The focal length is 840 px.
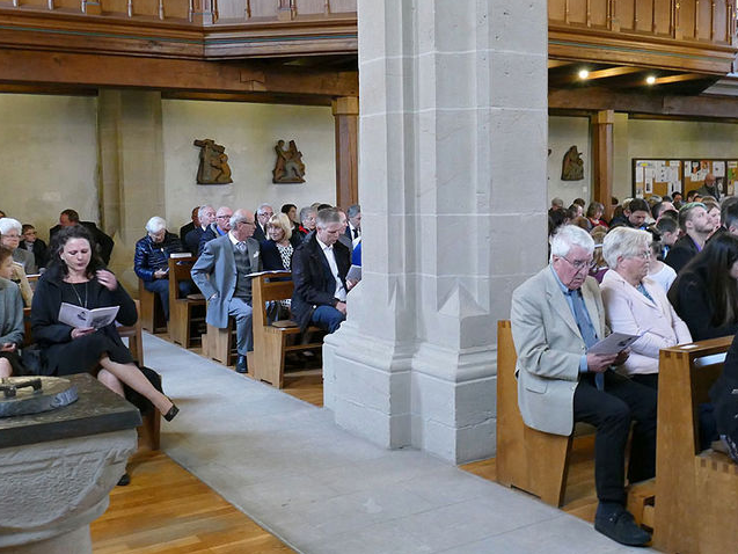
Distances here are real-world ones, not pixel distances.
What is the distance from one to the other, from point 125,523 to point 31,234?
7.08 metres

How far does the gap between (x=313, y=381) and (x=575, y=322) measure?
10.6 ft

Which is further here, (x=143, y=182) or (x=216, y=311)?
(x=143, y=182)

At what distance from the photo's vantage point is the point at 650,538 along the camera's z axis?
3.69 m

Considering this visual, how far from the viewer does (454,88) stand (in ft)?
15.7

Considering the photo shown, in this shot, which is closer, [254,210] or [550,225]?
[550,225]

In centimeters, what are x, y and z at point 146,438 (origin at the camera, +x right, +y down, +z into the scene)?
(-135, 98, 518)

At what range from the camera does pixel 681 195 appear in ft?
56.9

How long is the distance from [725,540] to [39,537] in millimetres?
2544

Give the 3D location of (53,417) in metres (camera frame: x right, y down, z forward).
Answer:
(-0.90, 0.40, 2.43)

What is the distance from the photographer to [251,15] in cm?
990

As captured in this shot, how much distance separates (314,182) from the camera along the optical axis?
13728 millimetres

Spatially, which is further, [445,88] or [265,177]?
[265,177]

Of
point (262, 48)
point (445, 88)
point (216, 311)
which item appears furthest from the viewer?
point (262, 48)

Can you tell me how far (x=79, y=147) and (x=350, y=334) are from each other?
8031mm

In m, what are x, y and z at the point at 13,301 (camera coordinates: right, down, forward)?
(-2.11, 0.15, 5.04)

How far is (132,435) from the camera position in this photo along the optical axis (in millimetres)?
2545

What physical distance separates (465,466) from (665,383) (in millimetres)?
1469

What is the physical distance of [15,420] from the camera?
7.91 ft

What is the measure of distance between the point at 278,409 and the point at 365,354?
1118mm

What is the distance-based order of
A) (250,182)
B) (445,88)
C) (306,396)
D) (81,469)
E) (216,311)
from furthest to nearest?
(250,182) > (216,311) > (306,396) > (445,88) > (81,469)

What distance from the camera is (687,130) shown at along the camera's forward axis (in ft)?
57.7

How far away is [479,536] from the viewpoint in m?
3.79
